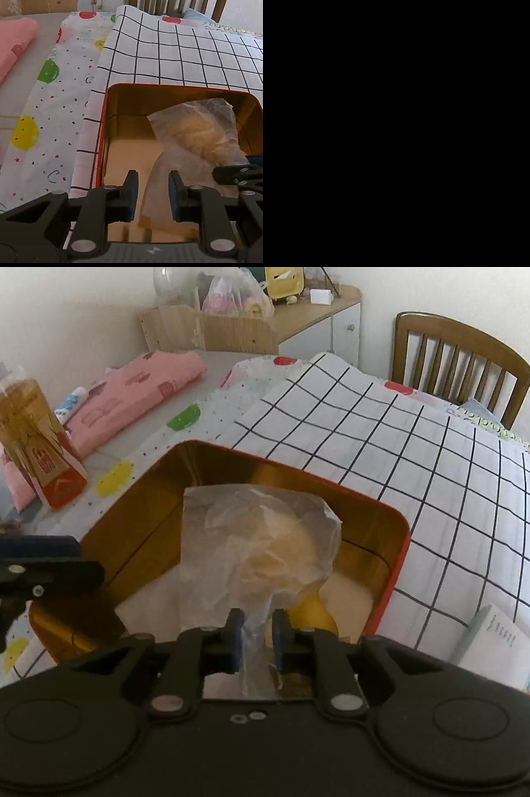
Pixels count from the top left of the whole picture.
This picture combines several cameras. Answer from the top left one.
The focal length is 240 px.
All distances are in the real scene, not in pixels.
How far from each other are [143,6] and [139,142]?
0.96 m

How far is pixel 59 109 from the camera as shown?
0.31 meters

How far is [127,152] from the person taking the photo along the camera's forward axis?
0.28m

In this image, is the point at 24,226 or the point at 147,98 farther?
the point at 147,98

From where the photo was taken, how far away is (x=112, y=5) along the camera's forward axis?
3.479 ft

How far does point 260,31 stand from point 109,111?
1280 mm

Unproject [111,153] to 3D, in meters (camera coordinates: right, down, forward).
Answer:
(-0.023, 0.026, 0.276)

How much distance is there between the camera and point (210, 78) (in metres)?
0.37

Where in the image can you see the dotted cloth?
[51,111]

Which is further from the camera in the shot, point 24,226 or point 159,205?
point 159,205

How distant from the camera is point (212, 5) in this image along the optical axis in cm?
93.0

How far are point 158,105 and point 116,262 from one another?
23.5cm

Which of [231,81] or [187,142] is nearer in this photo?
[187,142]

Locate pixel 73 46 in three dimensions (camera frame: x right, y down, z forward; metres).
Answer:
(-0.105, -0.148, 0.392)

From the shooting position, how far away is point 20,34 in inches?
14.67

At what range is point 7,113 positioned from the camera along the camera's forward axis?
0.984 feet

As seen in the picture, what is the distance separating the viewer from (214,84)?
360 millimetres

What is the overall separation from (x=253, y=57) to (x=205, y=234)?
0.46 metres
